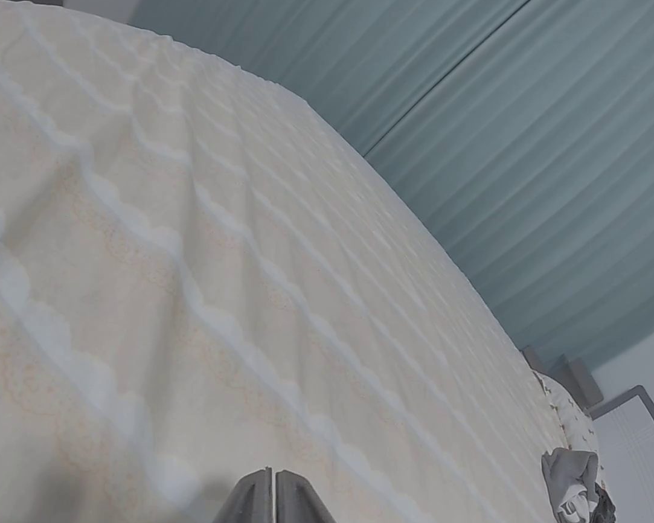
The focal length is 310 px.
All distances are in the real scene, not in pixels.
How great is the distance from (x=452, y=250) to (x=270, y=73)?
3.973 ft

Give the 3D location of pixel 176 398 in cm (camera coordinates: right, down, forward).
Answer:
(-6.2, 5.6, 11.2)

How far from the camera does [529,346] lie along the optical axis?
153.3 cm

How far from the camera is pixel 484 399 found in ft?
1.44

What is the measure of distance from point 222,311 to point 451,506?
24.1 cm

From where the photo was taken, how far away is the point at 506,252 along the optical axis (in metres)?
1.42

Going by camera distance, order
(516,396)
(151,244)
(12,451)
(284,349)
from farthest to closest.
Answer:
(516,396), (284,349), (151,244), (12,451)

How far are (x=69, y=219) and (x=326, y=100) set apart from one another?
1487mm

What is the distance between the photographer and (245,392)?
5.52 inches

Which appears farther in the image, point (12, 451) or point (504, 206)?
point (504, 206)

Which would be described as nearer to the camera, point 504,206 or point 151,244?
point 151,244

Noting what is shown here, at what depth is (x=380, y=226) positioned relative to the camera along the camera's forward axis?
58.0 centimetres

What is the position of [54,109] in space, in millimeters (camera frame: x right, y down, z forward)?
(-190, -122, 169)

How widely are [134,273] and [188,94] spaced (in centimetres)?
31.0

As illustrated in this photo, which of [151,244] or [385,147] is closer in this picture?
[151,244]

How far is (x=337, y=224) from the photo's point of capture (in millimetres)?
404

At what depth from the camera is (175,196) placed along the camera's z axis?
0.19m

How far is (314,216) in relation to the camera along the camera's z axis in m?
0.36

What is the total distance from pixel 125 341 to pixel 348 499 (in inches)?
5.57

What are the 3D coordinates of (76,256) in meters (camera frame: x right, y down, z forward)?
(-0.114, -0.006, 0.117)

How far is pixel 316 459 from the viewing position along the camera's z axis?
144 millimetres

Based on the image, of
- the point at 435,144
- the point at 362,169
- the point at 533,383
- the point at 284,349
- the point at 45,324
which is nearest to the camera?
the point at 45,324

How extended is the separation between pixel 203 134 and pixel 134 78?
4.49 inches
